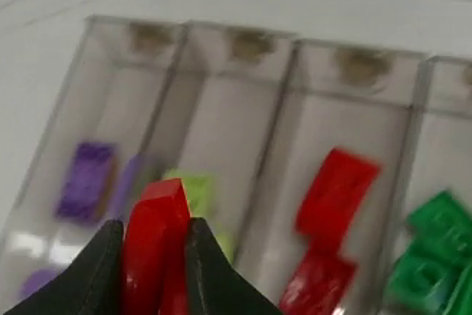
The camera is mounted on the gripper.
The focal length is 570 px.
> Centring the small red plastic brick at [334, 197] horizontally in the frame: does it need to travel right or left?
left
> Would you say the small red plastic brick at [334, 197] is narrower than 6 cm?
yes
